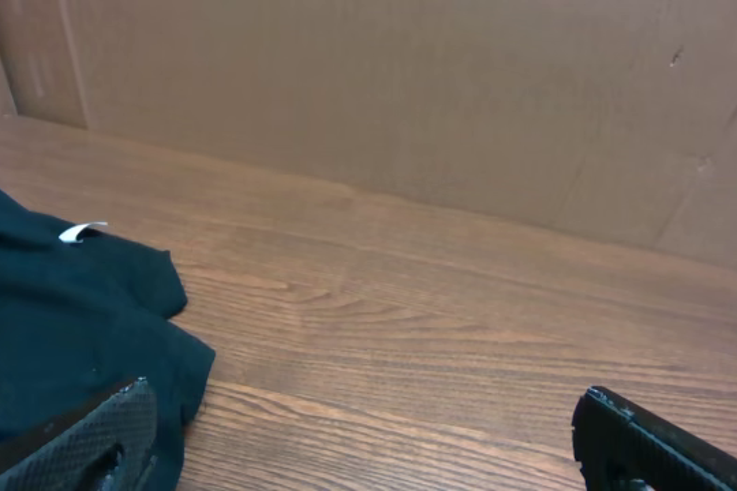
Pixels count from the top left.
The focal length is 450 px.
Query: What lateral offset separates the fabric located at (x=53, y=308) from the gripper's fingertips?
Result: Should be 7.3 in left.
Query: How far ahead of the fingertips is the fabric, measured along the gripper's pointing direction?
Result: About 5.7 in.
